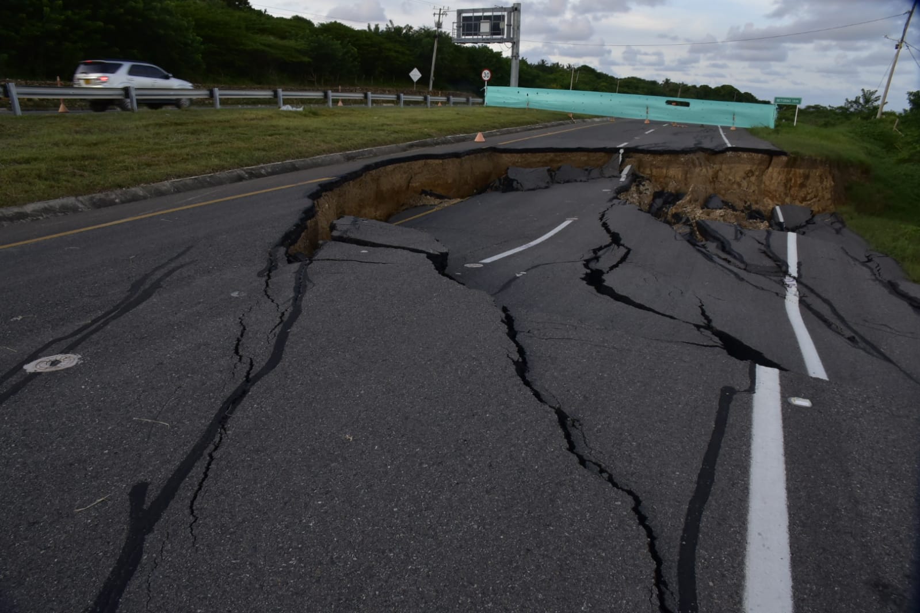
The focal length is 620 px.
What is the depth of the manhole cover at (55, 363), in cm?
402.0
